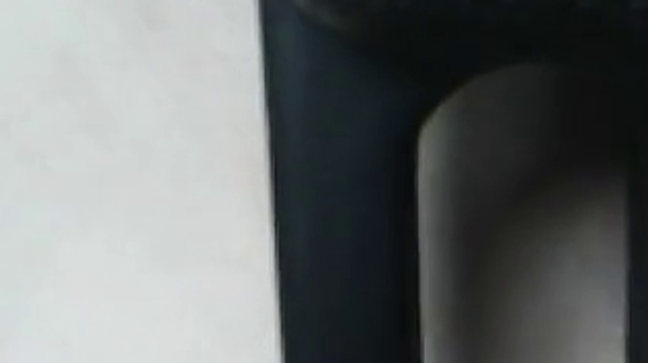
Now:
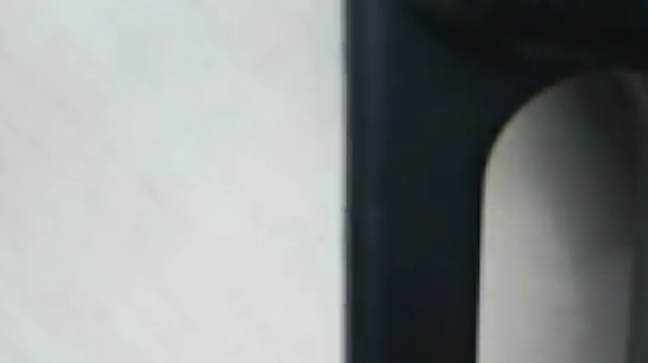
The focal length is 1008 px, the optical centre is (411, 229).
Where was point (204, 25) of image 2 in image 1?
[2, 149]
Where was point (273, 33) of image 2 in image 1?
[89, 153]
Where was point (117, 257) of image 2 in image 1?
out of view
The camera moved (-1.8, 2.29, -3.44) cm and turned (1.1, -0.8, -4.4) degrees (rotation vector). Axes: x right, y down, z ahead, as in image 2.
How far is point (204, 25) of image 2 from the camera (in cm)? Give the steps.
In image 1: (2, 149)
Lens distortion: small
Corrected for the turn = (2, 149) rotated by (-1.1, 0.8, 4.4) degrees = (25, 138)
Parallax in x = 25 - 204 = -179 px
Pixels from centre = 25 - 411 = -386 px
Depth = (focal length * move right - pixels from centre * move ahead) / parallax = (1008 * (-1.8) - (-386) * (-3.44)) / (-179) = (-1814.4 - 1327.84) / (-179) = -3142.24 / (-179) = 17.6 cm
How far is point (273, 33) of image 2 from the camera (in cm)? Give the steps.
In image 1: (89, 153)
Lens distortion: small
Corrected for the turn = (89, 153) rotated by (-1.1, 0.8, 4.4) degrees = (111, 149)
Parallax in x = 111 - 273 = -162 px
Pixels from centre = 111 - 411 = -300 px
Depth = (focal length * move right - pixels from centre * move ahead) / parallax = (1008 * (-1.8) - (-300) * (-3.44)) / (-162) = (-1814.4 - 1032) / (-162) = -2846.4 / (-162) = 17.6 cm
